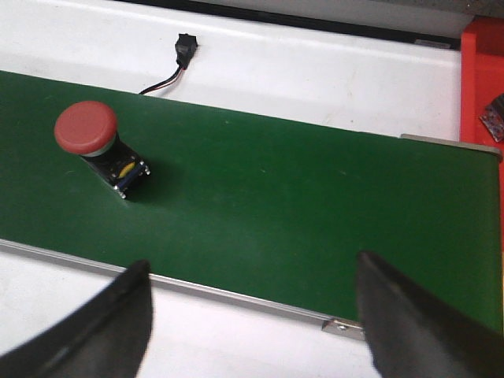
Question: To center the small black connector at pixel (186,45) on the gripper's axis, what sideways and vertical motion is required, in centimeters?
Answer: The alignment correction needed for the small black connector at pixel (186,45) in gripper coordinates is 7.7cm to the left and 5.9cm up.

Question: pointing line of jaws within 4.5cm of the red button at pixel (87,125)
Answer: no

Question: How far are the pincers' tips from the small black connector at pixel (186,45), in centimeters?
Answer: The straight-line distance between the gripper tips and the small black connector at pixel (186,45) is 37.8cm.

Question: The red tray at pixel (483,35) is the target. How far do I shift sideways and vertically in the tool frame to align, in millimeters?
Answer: Aligning the claw with the red tray at pixel (483,35) in gripper coordinates takes 239mm to the right and 70mm up.

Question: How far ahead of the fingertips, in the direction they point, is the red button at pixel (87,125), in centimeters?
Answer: The along-axis distance from the fingertips to the red button at pixel (87,125) works out to 12.7cm.

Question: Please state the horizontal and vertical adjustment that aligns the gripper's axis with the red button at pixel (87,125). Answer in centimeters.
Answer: To center the red button at pixel (87,125) on the tool axis, the gripper moves 9.9cm to the left and 2.0cm up.

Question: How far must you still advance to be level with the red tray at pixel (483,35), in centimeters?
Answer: Counting only the direction the gripper points, the red tray at pixel (483,35) is ahead of the jaw tips by 33.8cm.

